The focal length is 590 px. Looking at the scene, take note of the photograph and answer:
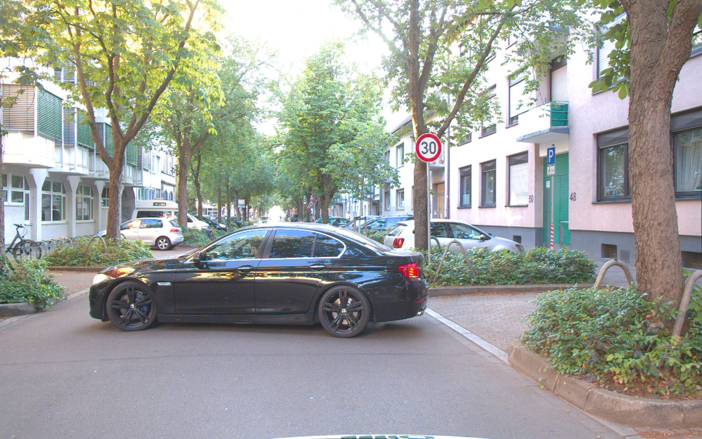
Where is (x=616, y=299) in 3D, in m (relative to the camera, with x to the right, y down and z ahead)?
(2.43, 0.74, 5.53)

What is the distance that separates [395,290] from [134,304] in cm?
352

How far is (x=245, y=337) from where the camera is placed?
24.5 feet

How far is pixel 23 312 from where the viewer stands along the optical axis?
958 centimetres

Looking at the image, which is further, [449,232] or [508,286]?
[449,232]

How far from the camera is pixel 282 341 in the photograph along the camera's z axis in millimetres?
7434

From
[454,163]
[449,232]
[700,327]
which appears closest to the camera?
[700,327]

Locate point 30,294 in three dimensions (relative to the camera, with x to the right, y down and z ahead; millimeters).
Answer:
(-5502, 1260, 9960)

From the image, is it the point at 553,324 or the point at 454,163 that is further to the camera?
the point at 454,163

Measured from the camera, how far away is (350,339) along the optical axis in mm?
7526

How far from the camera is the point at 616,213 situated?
16.1m

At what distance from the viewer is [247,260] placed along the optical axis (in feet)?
31.1

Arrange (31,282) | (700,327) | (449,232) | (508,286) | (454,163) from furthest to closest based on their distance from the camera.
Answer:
(454,163) > (449,232) > (508,286) > (31,282) > (700,327)

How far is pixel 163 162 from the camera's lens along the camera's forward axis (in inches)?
2176

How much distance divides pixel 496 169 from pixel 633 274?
12255mm

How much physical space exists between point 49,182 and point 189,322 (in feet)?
80.1

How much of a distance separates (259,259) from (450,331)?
3268 mm

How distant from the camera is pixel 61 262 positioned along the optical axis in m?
16.8

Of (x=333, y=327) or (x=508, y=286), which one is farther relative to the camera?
(x=508, y=286)

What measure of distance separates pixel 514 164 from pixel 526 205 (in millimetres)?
2156

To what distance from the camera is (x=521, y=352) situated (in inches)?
244

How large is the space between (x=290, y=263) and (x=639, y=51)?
4638 mm

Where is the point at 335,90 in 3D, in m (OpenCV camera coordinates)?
(-1.28, -7.31, 36.15)
